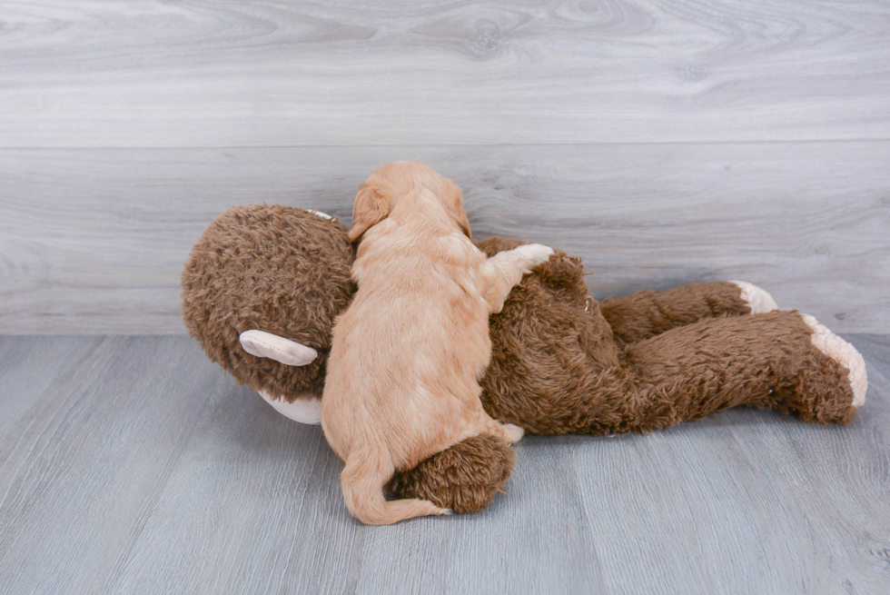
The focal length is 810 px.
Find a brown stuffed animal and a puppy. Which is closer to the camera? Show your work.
Brown stuffed animal: at (536, 347), depth ≈ 68.5 cm
Puppy: at (411, 336), depth ≈ 61.1 cm
Comparison: 61.1 < 68.5
Answer: puppy
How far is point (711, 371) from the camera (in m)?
0.688
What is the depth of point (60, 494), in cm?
66.1
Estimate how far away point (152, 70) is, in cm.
76.2
